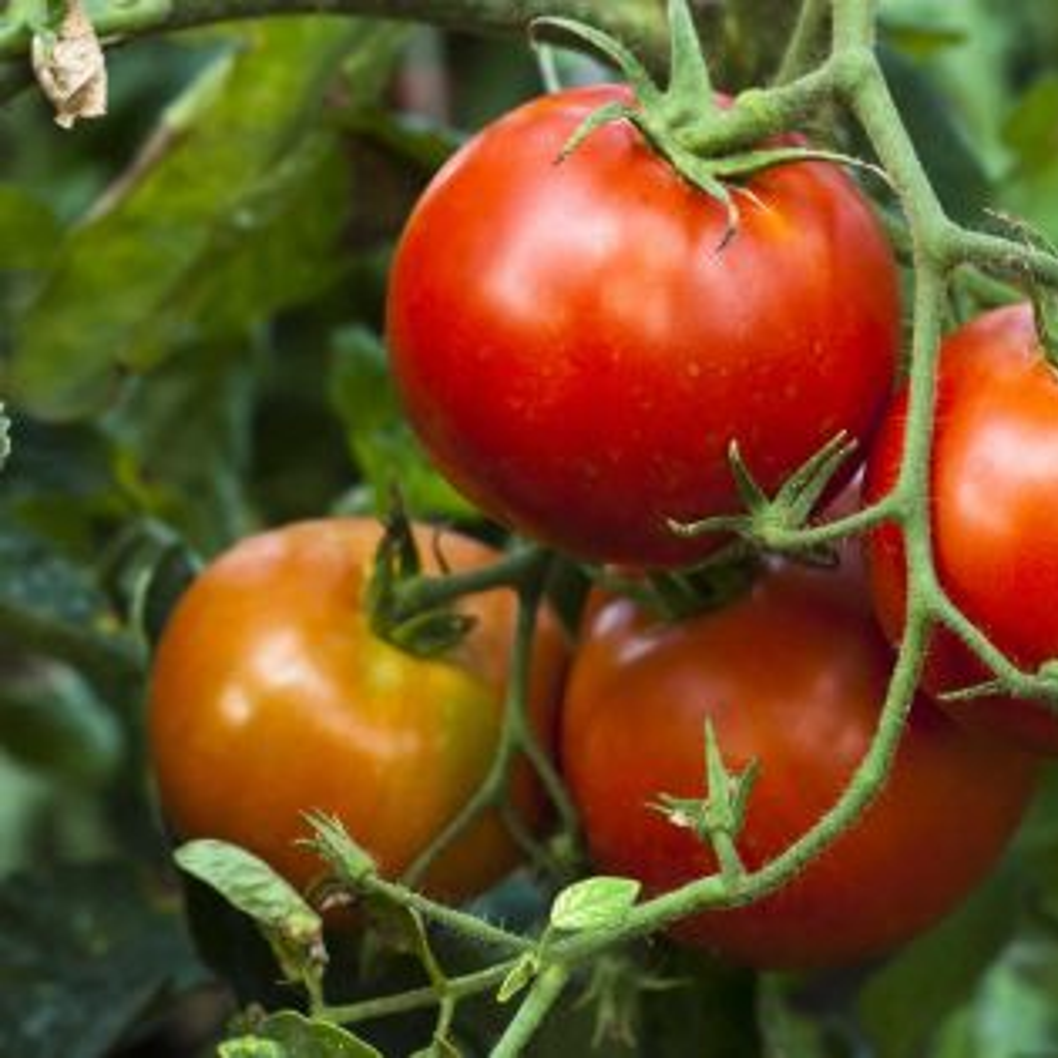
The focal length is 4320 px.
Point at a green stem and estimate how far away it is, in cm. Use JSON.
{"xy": [512, 727], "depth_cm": 64.8}
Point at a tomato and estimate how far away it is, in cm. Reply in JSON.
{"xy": [629, 330], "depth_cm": 57.4}
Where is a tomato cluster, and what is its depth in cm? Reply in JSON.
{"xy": [787, 673], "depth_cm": 63.2}
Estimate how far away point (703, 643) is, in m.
0.64
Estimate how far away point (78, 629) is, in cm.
76.9
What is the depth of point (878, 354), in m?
0.59
